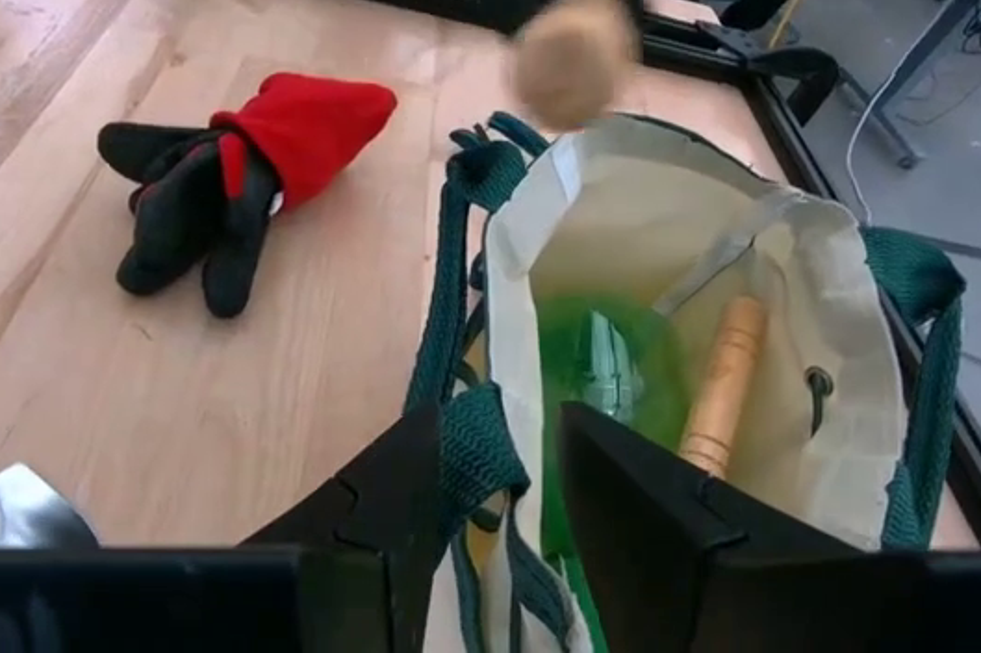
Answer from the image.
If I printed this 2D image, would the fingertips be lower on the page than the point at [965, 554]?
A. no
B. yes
A
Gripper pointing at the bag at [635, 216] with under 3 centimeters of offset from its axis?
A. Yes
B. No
B
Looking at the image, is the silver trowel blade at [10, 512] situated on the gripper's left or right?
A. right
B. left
B
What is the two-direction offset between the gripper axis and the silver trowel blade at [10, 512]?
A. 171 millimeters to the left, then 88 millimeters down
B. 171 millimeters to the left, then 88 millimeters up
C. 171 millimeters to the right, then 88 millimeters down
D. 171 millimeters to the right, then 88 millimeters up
A
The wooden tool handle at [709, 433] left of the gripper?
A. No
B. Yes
A
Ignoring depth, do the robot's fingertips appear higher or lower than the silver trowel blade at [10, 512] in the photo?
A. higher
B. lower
A
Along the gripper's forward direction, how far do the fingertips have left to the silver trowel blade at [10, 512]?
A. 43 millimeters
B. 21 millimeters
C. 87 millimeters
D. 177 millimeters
C
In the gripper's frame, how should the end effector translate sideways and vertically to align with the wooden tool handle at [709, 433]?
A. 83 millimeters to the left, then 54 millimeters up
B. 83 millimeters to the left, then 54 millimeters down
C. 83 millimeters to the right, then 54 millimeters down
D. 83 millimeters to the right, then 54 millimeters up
C
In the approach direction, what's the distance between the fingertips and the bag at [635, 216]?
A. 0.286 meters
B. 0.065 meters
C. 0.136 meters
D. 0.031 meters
C
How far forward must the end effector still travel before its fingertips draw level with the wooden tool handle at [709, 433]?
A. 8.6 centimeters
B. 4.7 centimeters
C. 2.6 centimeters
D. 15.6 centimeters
A
